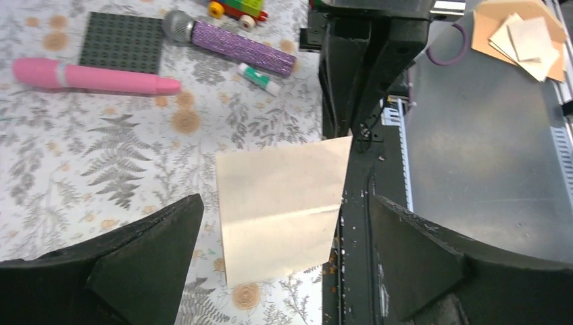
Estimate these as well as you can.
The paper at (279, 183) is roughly 9.3cm across.
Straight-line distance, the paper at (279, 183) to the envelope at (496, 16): 76.3cm.
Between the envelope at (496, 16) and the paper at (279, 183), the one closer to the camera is the paper.
